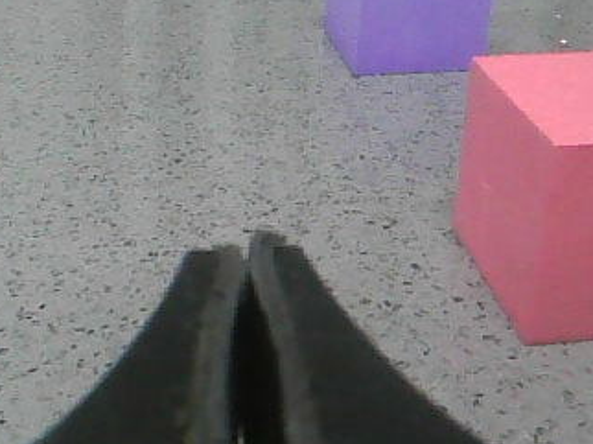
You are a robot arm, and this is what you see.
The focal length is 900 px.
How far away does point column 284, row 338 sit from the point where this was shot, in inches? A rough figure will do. 4 inches
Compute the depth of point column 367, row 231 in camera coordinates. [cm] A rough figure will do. 29 centimeters
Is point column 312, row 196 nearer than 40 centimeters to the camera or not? yes
